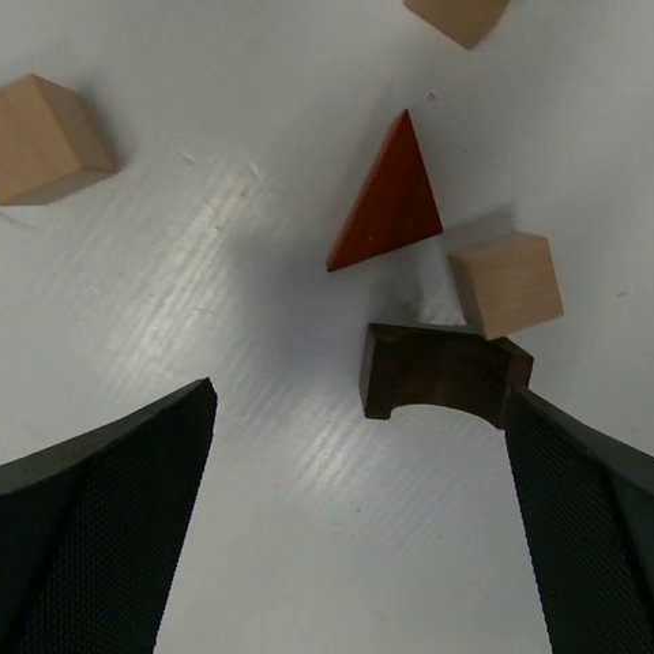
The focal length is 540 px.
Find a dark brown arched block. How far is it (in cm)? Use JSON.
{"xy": [448, 368], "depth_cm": 21.0}
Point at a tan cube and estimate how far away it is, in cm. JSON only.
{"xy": [30, 136], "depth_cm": 15.9}
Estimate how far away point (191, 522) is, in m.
0.228
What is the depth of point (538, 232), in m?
0.213
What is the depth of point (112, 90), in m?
0.185
